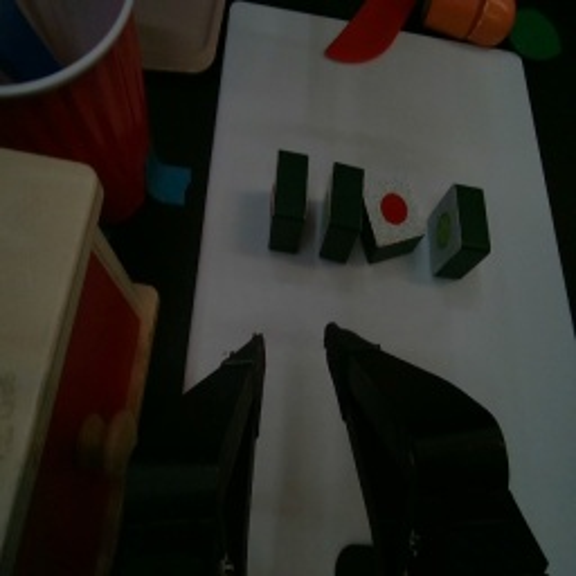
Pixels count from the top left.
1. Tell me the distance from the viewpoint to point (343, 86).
about 27.0 cm
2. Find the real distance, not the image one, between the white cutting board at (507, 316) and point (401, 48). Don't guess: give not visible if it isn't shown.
about 18.2 cm
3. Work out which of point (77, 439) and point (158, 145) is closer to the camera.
point (77, 439)
